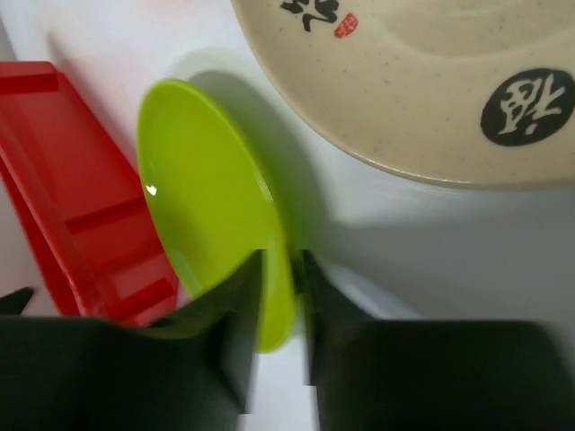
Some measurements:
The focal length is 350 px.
Operator: how far is it the lime green plate at [207, 197] to point [220, 288]
Robot: 11.3 cm
Operator: At what distance from the camera does point [302, 210] appear?
Robot: 15.0 cm
Operator: Looking at this photo, would you say point [530, 143] is nearer to the camera than the lime green plate at [207, 197]? Answer yes or no.
Robot: Yes
Operator: Of point [383, 275] and point [220, 288], which is a longer way from the camera?
Robot: Point [383, 275]
Operator: Determine whether point [139, 127] is positioned at a distance of less than 14 cm from the camera. Answer yes or no.
Robot: No
Operator: Point [196, 124] — depth?
Robot: 17.9 cm
Operator: What depth would a depth sensor at the camera report for point [4, 114]?
Robot: 27.6 cm
Operator: Taking depth into account, what's the distance between point [302, 210] and point [383, 275]?
Robot: 4.3 cm
